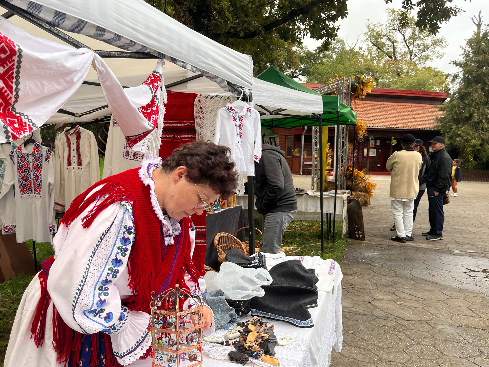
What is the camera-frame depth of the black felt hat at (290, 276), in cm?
231.2
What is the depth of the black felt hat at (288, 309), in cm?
210.7
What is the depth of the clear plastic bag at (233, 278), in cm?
211.1
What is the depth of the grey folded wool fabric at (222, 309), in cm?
197.4
